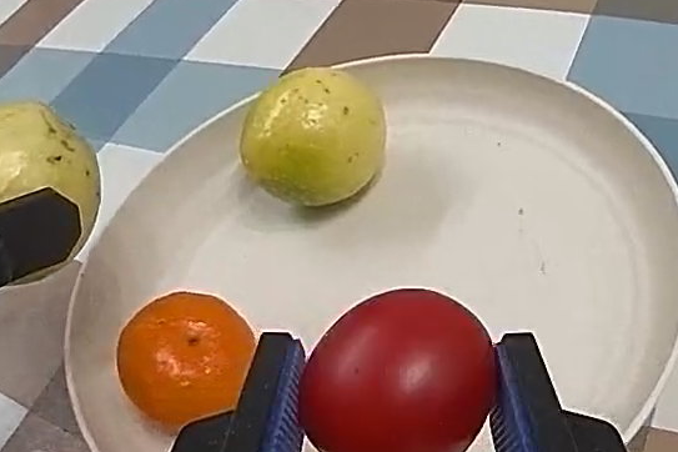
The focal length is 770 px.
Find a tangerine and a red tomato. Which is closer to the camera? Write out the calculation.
Tangerine: at (187, 346), depth ~ 20.5 cm
Red tomato: at (403, 375), depth ~ 11.0 cm
Depths: 11.0 < 20.5
Closer: red tomato
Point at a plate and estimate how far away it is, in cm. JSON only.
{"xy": [521, 200], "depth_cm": 26.2}
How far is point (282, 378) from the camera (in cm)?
10.6
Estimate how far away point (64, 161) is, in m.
0.18
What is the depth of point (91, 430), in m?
0.20
